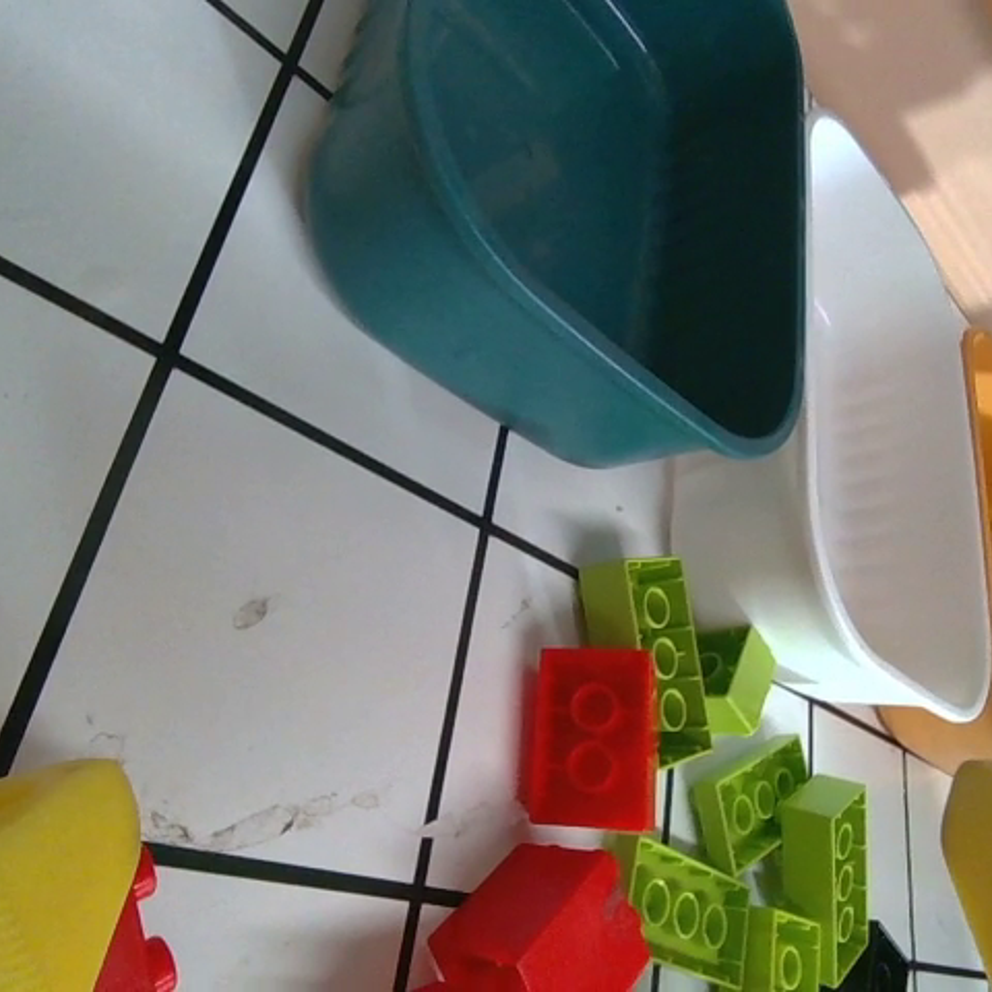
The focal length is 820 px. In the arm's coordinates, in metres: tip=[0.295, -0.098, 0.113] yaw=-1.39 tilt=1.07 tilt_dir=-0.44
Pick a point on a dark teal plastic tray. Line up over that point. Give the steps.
Dark teal plastic tray: at (559, 184)
Spot straight below the gripper: (155, 790)
Offset right in the picture ≈ 0.114 m
Offset up in the picture ≈ 0.211 m
Picture right, in the arm's axes = (cos(yaw), sin(yaw)) = (cos(-1.39), sin(-1.39)) = (0.180, -0.984)
Picture up, in the arm's axes = (-sin(yaw), cos(yaw)) = (0.984, 0.180)
Move = offset right · picture right + offset up · picture up = 0.114 · (0.180, -0.984) + 0.211 · (0.984, 0.180) = (0.228, -0.074) m
New position = tip + move = (0.295, -0.098) + (0.228, -0.074) = (0.523, -0.172) m
Distance to move = √(0.228² + (-0.074)²) = 0.240 m
Lined up before moving (within 0.02 m)? 0.240 ≥ 0.02, so no
